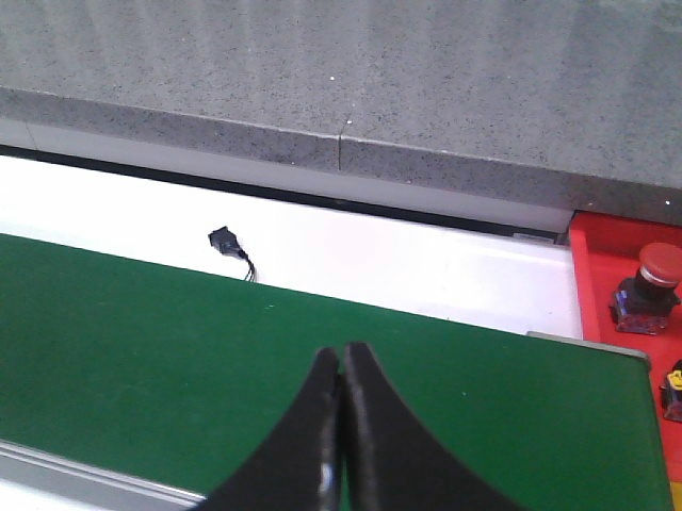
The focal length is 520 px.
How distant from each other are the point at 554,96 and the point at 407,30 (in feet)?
0.68

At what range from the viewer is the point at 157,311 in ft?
1.20

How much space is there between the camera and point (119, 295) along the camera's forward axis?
0.38 metres

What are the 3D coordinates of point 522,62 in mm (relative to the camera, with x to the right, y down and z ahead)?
(207, -203, 592)

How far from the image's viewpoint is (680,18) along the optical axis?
2.277ft

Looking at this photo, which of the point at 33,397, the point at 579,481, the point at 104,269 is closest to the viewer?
the point at 579,481

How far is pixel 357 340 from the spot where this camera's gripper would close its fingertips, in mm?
236

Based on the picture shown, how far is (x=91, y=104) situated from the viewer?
51.9 cm

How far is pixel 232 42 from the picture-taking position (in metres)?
0.62

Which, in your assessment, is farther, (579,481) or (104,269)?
(104,269)

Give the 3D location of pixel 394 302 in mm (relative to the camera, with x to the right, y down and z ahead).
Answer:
(50, 53, 462)

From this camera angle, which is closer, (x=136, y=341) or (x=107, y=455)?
(x=107, y=455)

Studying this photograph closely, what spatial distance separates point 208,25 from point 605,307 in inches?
21.37

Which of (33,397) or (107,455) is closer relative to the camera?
(107,455)

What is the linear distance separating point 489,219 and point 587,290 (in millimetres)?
123

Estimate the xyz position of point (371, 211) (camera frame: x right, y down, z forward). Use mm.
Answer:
(35, -34, 552)

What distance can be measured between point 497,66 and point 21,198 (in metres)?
0.53

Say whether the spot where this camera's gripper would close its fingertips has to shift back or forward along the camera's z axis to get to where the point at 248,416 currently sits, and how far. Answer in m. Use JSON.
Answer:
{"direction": "forward", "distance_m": 0.195}

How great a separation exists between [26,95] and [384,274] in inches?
15.78

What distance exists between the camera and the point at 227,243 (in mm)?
498

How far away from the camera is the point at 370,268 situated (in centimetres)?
49.1

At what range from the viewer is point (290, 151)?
50.0 cm

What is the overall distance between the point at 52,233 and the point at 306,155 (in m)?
0.26

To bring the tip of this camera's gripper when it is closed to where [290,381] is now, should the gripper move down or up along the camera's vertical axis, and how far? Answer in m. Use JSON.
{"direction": "down", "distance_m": 0.055}

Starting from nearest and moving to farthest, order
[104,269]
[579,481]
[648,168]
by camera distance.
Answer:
[579,481] → [104,269] → [648,168]

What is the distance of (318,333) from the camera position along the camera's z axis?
0.35 m

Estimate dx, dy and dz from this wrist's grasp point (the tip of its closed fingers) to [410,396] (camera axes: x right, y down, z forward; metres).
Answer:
(0.042, 0.062, 0.206)
